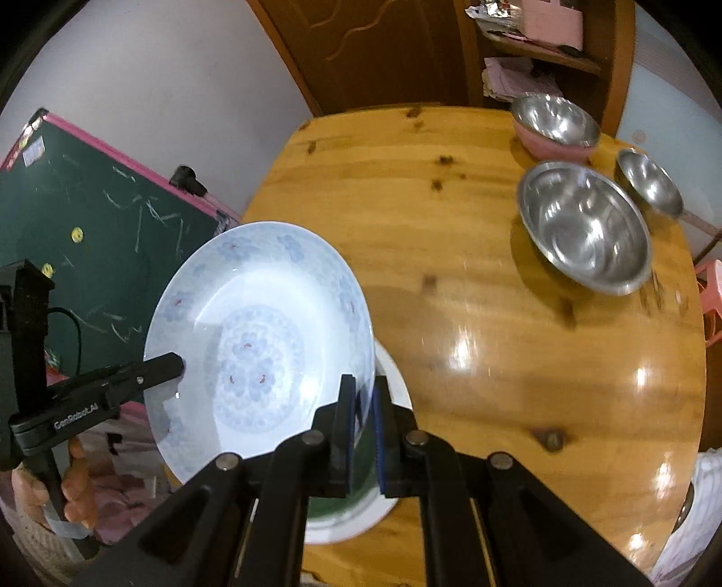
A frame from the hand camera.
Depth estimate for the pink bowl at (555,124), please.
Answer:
23.0 cm.
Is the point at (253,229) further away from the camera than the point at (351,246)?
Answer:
No.
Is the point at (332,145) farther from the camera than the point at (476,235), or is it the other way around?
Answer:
The point at (332,145).
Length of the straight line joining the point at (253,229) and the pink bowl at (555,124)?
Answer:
37.9 cm.
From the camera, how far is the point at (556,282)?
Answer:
21.5 cm.
